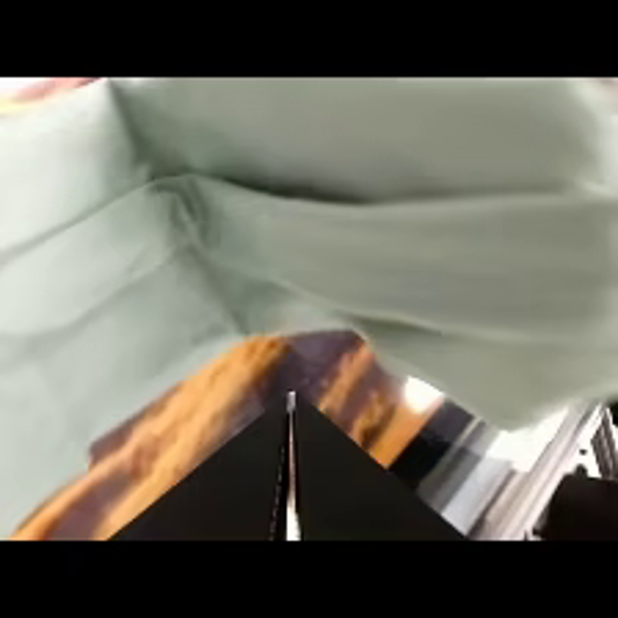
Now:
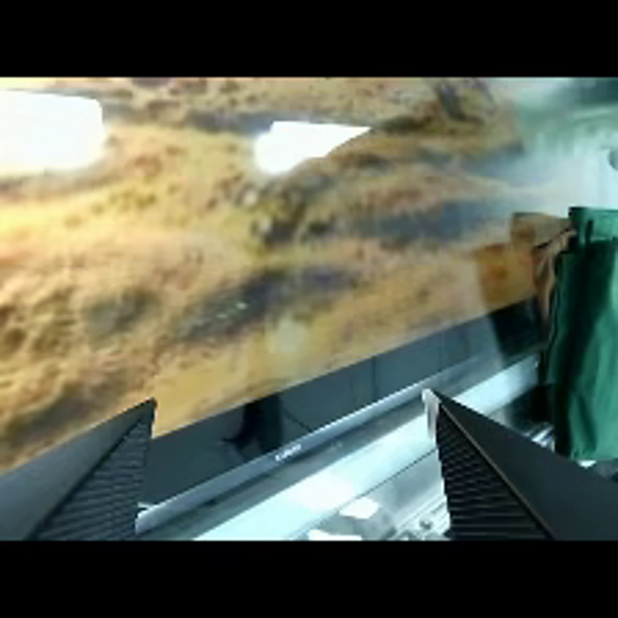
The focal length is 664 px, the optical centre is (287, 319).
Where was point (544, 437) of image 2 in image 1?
[600, 412]
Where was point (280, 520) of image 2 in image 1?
out of view
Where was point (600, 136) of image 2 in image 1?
out of view
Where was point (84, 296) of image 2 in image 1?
out of view
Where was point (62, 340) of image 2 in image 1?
out of view
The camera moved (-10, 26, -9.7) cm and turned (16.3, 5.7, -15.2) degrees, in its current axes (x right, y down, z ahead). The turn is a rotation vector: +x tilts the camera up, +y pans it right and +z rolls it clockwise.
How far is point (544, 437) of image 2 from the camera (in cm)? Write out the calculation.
Same point in image 1: (600, 412)
Lens distortion: small
Without the rotation = (600, 412) rotated by (-16.3, -5.7, 15.2) degrees = (487, 687)
Shift in y = 687 - 437 = 250 px
Pixels from centre = 687 - 319 = 368 px
Depth = (focal length * move down - pixels from centre * move ahead) / shift = (664 * 26 - 368 * (-9.7)) / 250 = (17264 - (-3569.6)) / 250 = 20833.6 / 250 = 83.3 cm
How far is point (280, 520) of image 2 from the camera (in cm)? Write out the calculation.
Same point in image 1: out of view, so can't triangulate
Depth ~ 48.8 cm
